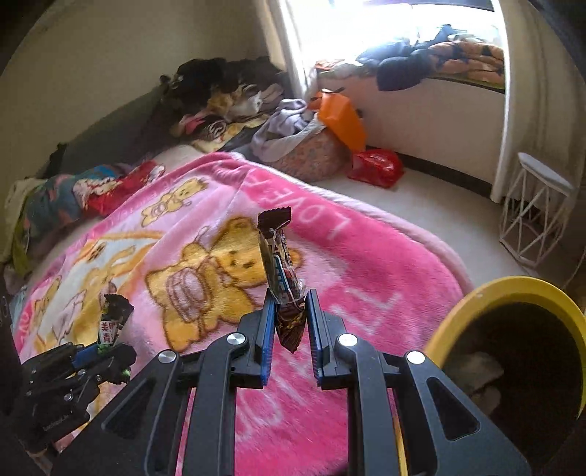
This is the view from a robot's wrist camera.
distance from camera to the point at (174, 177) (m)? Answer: 0.670
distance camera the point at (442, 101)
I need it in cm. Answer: 83.9
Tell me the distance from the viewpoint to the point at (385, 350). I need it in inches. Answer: 6.4
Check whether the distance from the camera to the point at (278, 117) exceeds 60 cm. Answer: yep
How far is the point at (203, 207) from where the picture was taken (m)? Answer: 0.401
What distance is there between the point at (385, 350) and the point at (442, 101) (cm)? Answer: 132.1
